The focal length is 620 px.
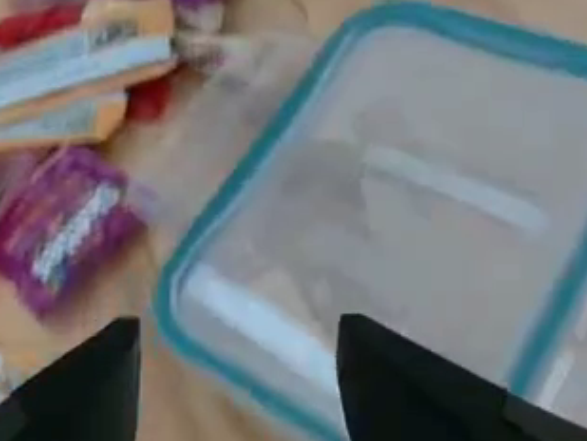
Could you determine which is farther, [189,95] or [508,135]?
[189,95]

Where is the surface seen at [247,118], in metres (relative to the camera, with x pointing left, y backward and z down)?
(0.026, -0.331, -0.054)

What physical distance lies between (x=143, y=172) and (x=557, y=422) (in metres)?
0.28

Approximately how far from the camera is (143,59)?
0.33 meters

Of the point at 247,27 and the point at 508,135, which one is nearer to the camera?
the point at 508,135

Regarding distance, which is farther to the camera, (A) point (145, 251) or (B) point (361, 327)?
(A) point (145, 251)

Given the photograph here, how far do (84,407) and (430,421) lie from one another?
0.04 meters

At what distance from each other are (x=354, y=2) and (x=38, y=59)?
18.4 cm

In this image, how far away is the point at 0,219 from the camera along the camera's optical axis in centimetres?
30.3

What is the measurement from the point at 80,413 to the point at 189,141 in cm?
27.2

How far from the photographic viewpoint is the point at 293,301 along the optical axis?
260 millimetres

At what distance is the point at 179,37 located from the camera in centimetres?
33.9

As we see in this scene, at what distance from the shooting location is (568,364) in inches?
10.11

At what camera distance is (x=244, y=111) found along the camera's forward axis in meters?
0.33

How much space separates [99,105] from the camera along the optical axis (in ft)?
1.09

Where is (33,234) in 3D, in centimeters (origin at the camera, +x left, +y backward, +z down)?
(13.2, -29.4, 0.7)

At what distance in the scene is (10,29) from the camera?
14.58 inches

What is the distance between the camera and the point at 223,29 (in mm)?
364

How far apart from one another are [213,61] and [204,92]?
0.69 inches

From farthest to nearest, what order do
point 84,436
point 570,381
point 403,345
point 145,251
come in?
point 145,251, point 570,381, point 403,345, point 84,436

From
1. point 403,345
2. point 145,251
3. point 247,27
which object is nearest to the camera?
point 403,345

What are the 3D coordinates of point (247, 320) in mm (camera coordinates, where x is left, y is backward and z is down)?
(19, -251, 41)

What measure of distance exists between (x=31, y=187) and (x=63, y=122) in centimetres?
4.3
